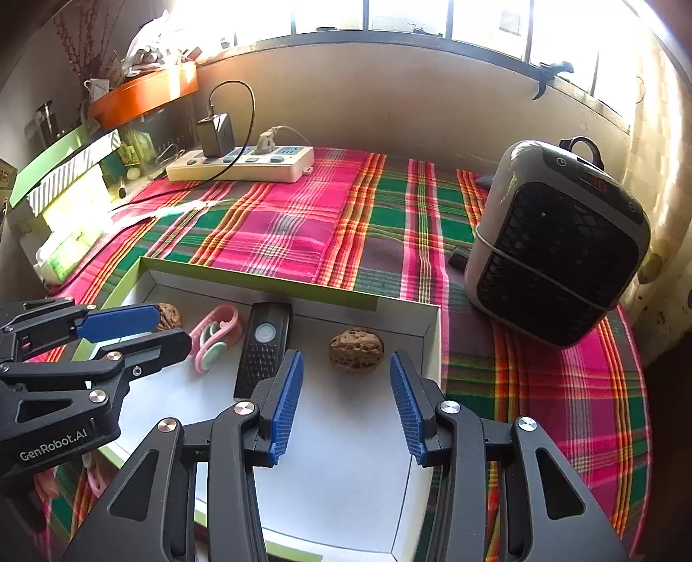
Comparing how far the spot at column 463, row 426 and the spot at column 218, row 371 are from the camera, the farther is the spot at column 218, row 371.
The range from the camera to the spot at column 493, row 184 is 14 cm.
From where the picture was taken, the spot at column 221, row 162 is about 33 cm away.
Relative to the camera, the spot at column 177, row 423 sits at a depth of 6 cm.
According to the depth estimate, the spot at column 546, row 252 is 12 cm from the camera.
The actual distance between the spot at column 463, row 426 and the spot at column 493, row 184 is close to 14 cm.
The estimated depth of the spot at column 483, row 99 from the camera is 31 cm.
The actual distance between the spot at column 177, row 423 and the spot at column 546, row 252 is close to 19 cm.
